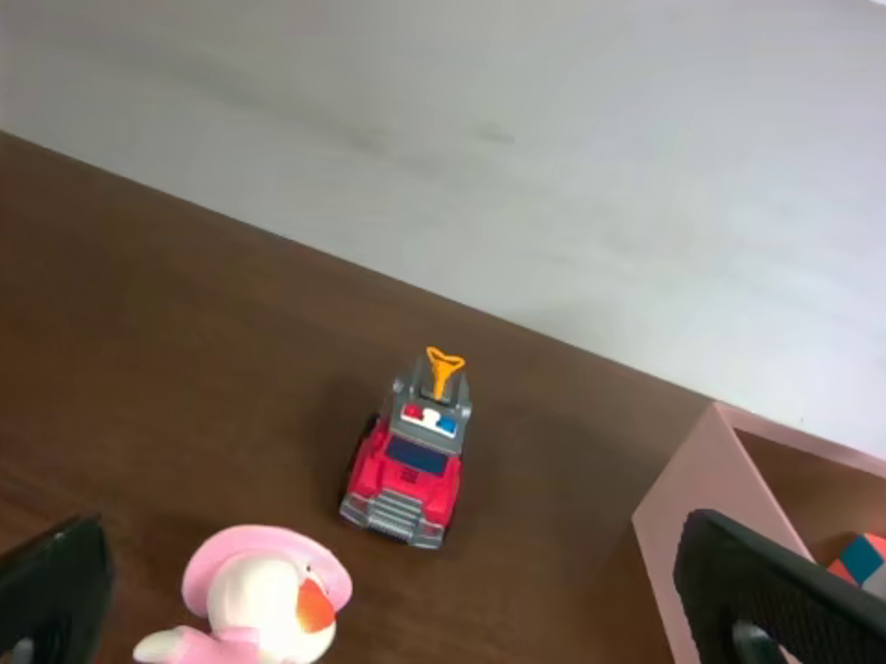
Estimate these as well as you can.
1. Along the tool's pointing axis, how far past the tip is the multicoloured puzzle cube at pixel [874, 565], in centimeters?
Moving straight along its axis, the tool tip reaches the level of the multicoloured puzzle cube at pixel [874, 565] after 19.8 cm.
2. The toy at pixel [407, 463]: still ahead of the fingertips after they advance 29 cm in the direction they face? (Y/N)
N
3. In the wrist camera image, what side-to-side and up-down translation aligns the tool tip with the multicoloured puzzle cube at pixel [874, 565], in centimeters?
Aiming the tool tip at the multicoloured puzzle cube at pixel [874, 565] without moving forward requires 29.6 cm to the right and 22.0 cm down.
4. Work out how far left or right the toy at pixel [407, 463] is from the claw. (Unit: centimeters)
The lateral move that lines the hand up with the toy at pixel [407, 463] is 0.5 cm to the right.
